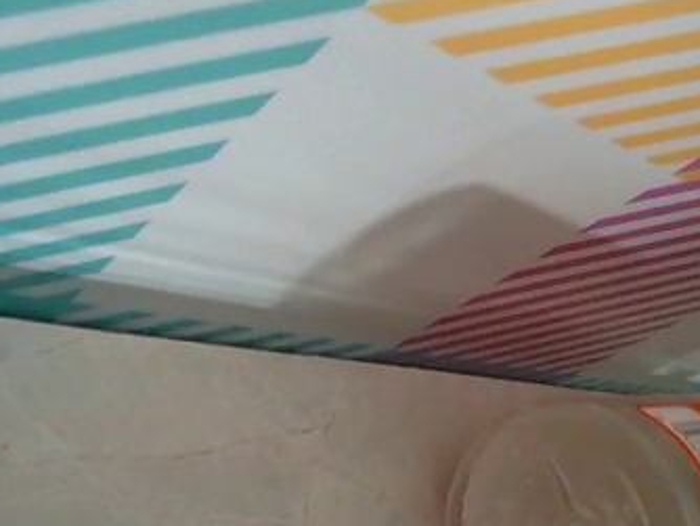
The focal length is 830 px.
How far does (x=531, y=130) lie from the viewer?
5.59 inches

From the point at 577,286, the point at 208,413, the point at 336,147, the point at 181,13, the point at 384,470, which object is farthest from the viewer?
the point at 577,286

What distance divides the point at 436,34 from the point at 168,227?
59 millimetres

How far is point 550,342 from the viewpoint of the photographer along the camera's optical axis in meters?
0.238

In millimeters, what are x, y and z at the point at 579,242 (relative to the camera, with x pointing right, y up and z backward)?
(52, 5, -185)

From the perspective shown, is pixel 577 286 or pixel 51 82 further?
pixel 577 286

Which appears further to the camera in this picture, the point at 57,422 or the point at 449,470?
the point at 449,470

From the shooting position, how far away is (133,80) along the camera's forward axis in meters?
0.114

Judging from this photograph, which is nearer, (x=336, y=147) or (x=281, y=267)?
(x=336, y=147)

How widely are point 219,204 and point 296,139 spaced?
0.020 meters

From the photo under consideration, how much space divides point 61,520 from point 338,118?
76 millimetres

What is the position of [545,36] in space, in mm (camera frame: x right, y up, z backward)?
(29, 33, -121)

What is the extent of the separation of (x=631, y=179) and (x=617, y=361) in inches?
4.71

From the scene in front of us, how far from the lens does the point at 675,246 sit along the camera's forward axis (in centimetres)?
19.7

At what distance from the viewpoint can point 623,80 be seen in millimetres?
134

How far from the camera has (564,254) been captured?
7.44 inches

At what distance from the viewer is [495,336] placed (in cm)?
22.4

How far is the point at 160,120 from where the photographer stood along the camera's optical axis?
121 mm

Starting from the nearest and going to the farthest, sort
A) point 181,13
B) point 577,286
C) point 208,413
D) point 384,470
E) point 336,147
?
point 181,13
point 336,147
point 208,413
point 384,470
point 577,286

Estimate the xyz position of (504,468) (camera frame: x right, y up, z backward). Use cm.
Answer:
(3.4, -4.6, -17.9)

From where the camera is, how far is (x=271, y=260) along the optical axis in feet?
0.536

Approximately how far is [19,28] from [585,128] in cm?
9.1

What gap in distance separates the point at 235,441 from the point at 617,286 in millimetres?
109
